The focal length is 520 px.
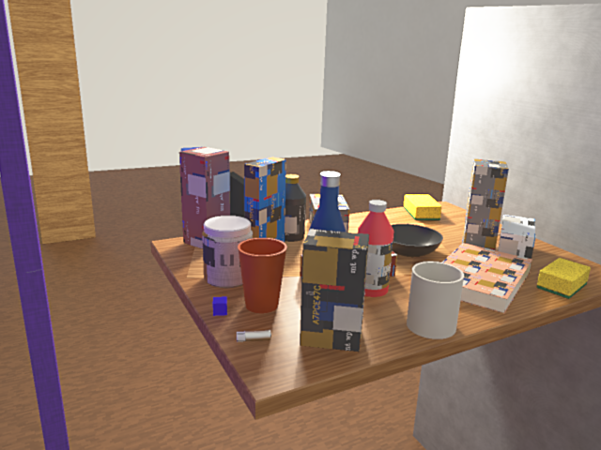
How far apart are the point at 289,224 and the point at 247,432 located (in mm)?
994

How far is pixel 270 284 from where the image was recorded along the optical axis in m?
0.85

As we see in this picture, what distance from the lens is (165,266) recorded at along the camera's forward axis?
1.04m

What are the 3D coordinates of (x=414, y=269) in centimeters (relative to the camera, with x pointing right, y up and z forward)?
(18.1, -7.1, 82.0)

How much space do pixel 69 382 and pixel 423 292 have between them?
174.9 centimetres

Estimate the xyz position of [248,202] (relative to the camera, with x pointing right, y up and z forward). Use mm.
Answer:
(-105, 46, 1070)

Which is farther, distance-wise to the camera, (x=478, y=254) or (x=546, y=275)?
(x=478, y=254)

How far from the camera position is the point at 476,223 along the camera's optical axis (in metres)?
1.11

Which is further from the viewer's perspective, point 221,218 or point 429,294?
point 221,218

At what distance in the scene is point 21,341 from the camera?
2.34 meters

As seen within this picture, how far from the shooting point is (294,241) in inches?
46.18

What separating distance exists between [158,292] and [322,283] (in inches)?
87.53

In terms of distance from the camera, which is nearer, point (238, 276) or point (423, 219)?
point (238, 276)

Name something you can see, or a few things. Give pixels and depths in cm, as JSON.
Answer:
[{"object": "battery", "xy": [254, 336], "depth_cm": 77.9}, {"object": "bottle", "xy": [377, 248], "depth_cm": 89.8}, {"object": "book", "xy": [489, 276], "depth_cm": 95.8}, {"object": "box", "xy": [517, 236], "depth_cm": 105.7}]

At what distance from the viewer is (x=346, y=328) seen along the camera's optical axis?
753mm

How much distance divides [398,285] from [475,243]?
25.6 centimetres

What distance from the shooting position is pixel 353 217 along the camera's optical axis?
1351mm

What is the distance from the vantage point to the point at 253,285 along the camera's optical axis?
0.84 metres
